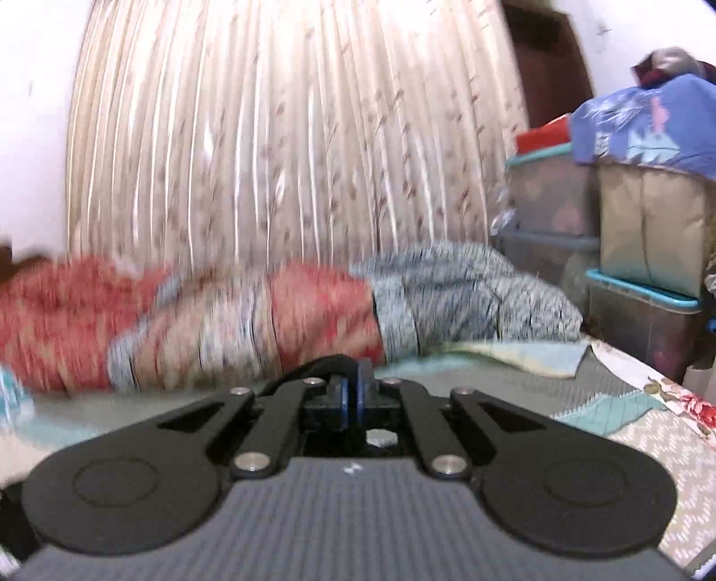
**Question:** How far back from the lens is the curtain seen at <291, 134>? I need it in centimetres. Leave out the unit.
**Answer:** 118.3

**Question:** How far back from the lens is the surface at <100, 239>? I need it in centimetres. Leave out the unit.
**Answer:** 115.1

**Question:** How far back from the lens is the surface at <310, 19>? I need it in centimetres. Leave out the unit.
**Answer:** 107.9

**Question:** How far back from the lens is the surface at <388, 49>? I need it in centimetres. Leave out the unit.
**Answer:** 113.2

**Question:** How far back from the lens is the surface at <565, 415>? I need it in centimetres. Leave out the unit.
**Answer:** 40.4

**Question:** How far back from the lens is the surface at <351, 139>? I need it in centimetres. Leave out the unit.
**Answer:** 120.9

